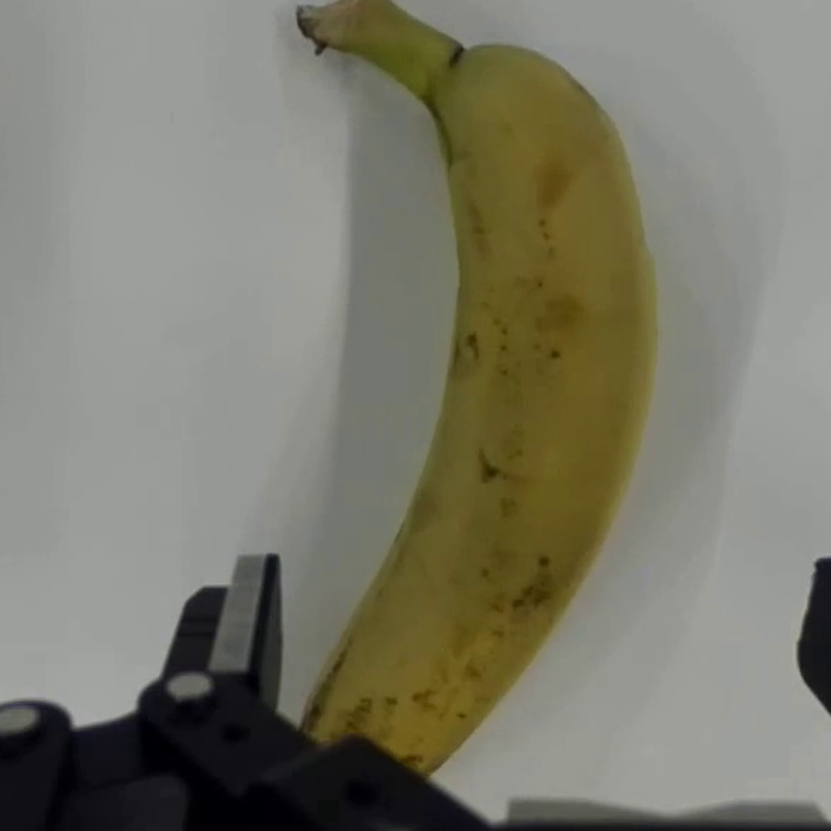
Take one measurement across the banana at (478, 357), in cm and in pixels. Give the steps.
True size ≈ 13.2 cm
Opposite edges: (476, 47), (481, 719)
Size in pixels = sqrt((481 - 476)^2 + (719 - 47)^2) = 672 px
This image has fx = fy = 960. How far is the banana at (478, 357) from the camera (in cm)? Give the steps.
Distance from the camera = focal length * true size / size in pixels = 960 * 13.2 / 672 = 18.9 cm
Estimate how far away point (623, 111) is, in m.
0.197
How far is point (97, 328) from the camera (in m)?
0.225
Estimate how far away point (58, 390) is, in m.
0.230
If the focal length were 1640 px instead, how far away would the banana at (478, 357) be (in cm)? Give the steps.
Distance from the camera = focal length * true size / size in pixels = 1640 * 13.2 / 672 = 32.2 cm
